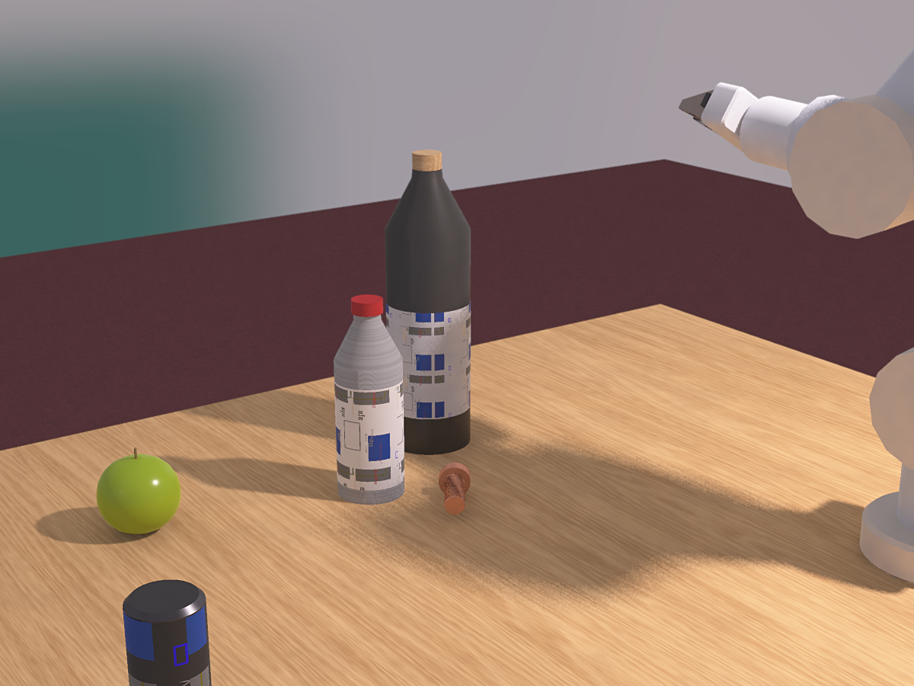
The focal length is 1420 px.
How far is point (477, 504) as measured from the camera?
1368 millimetres

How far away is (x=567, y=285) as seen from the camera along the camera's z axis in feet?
16.85

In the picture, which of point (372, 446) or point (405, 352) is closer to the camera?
point (372, 446)

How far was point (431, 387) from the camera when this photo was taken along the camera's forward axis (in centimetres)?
146.3

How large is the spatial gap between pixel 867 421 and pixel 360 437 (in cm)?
59.3

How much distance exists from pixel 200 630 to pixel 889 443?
616mm

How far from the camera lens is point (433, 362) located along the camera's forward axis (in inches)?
57.27

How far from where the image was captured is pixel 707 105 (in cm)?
125.5

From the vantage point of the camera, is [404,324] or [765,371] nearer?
[404,324]

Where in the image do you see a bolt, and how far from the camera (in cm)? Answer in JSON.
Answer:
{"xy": [454, 486], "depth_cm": 134.9}

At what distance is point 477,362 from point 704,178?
536.4cm

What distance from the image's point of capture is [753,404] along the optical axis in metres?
1.63

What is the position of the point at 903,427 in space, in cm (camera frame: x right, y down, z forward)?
(37.6, 7.1, 119.4)

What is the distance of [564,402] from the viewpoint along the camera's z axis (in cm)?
163.3

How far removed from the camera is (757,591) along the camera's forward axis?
120.1cm

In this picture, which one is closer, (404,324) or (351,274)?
(404,324)

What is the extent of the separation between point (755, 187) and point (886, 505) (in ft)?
18.47

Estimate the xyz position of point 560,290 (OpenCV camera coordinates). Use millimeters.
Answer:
(371, -186, 5069)
